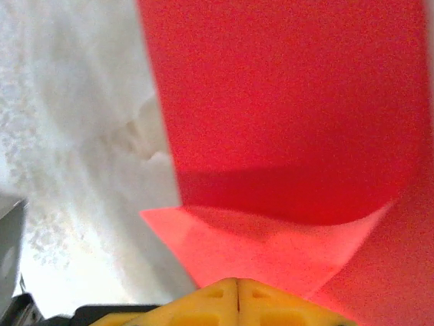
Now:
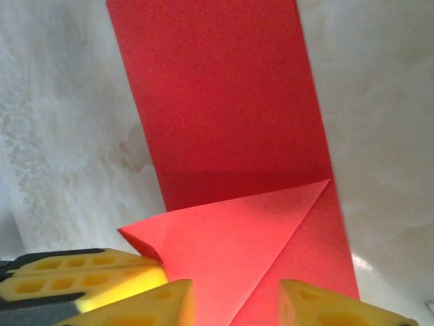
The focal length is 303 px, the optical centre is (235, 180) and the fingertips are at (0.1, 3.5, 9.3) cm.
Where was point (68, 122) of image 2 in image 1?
[65, 93]
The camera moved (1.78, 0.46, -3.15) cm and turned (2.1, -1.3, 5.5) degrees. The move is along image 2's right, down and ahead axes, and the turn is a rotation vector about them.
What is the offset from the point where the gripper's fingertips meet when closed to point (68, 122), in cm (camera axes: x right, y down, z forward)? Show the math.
In image 1: (65, 93)
Lens distortion: small
Corrected for the turn = (65, 93) rotated by (-2.1, 1.3, -5.5) degrees = (69, 122)
Parallax in x = 69 - 68 = 1 px, too small to triangulate
Depth by eye ≈ 24.2 cm
Right of the camera = (x - centre x) * depth / focal length = (68 - 235) * 24.2 / 303 = -13.3 cm
Down from the camera = (y - centre y) * depth / focal length = (122 - 180) * 24.2 / 303 = -4.6 cm
Offset = (right, down, depth) - fingertips = (-13.3, -4.6, 24.2) - (0.1, 3.5, 9.3) = (-13.4, -8.1, 14.9) cm
Between the fingers? no
